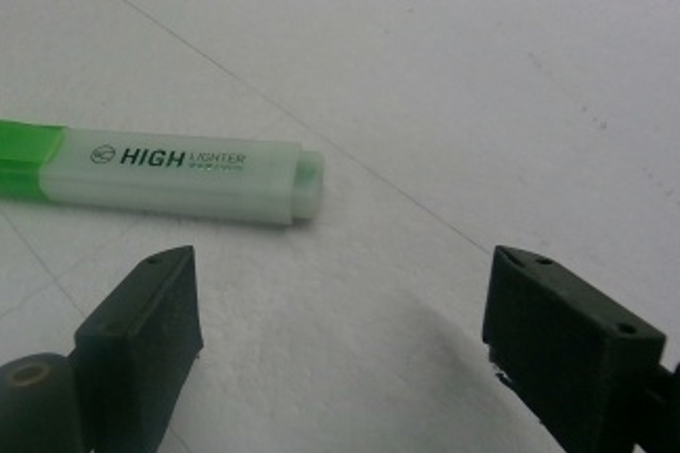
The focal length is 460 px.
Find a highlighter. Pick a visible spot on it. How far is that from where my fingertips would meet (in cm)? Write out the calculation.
Where the fingertips would meet: pixel (337, 277), depth ~ 11.2 cm
Highlighter: pixel (250, 181), depth ~ 12.9 cm
Ahead = object depth - fingertip depth = 12.9 - 11.2 = 1.7 cm
Right of the fingertips ~ -2.3 cm
Down from the fingertips ~ -2.6 cm
Straight-line distance = sqrt(ahead**2 + right**2 + down**2) = sqrt(1.7**2 + (-2.3)**2 + (-2.6)**2) = 3.9 cm
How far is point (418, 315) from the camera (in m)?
0.125
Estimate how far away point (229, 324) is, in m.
0.124
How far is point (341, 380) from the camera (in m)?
0.116
